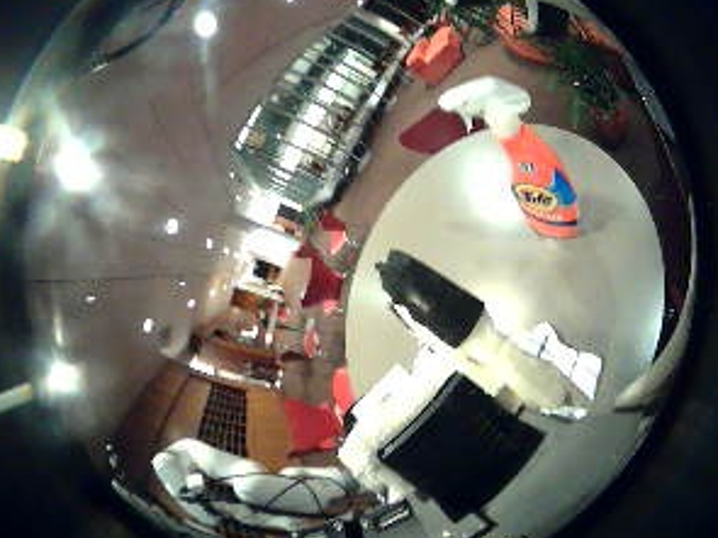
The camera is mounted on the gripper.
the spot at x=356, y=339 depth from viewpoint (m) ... 0.70
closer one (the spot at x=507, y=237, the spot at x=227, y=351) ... spot at x=507, y=237
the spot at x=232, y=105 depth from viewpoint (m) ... 2.12
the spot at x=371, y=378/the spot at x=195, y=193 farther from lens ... spot at x=195, y=193
